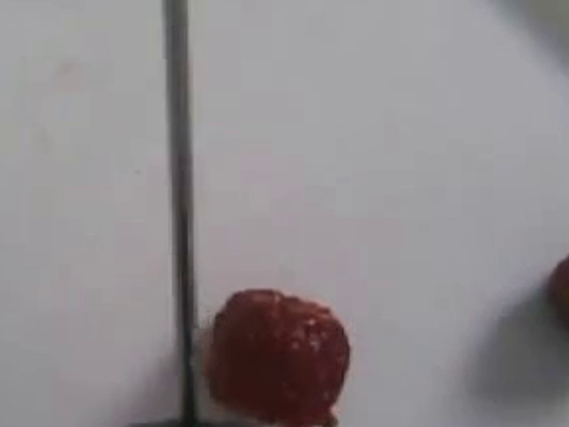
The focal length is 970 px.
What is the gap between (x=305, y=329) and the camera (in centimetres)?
17.4

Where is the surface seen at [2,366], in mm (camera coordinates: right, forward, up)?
(-53, 179, -29)

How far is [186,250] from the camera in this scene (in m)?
0.19

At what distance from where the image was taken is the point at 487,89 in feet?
0.73

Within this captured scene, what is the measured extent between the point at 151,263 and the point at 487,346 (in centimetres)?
7.3

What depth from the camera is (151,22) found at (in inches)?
7.88

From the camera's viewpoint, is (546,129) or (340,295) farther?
(546,129)

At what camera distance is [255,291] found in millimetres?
182

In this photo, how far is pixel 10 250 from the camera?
0.18m

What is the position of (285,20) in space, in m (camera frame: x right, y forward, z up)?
(0.000, 0.210, 0.041)

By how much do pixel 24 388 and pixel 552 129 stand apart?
0.419 ft

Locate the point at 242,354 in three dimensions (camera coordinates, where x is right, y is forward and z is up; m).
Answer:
(-0.008, 0.173, -0.025)

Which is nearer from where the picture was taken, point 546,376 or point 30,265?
point 30,265

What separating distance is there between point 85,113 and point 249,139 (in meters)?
0.03

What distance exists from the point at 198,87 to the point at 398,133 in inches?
1.75

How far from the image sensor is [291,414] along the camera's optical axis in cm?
17.3

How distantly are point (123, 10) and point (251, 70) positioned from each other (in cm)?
2.9

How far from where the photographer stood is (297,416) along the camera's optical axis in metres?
0.17

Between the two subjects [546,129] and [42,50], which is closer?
[42,50]

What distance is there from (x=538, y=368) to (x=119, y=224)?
0.09m

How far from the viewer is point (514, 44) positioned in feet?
0.74
